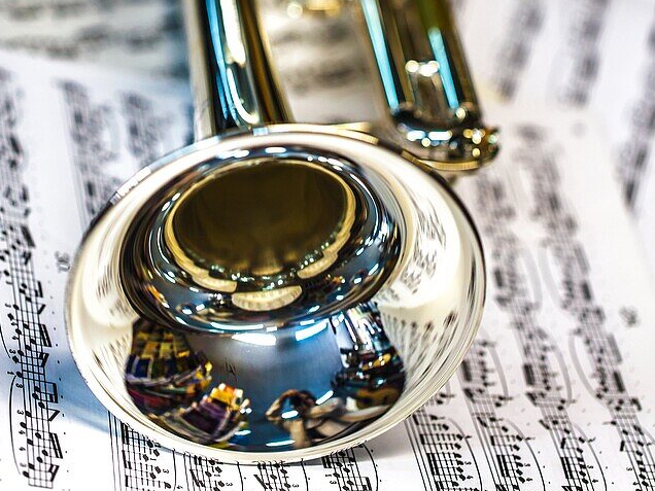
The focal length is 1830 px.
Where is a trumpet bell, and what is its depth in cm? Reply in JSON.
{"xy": [275, 294], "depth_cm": 54.2}
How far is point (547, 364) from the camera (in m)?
0.559
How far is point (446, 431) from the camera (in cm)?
53.2
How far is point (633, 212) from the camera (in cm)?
63.0
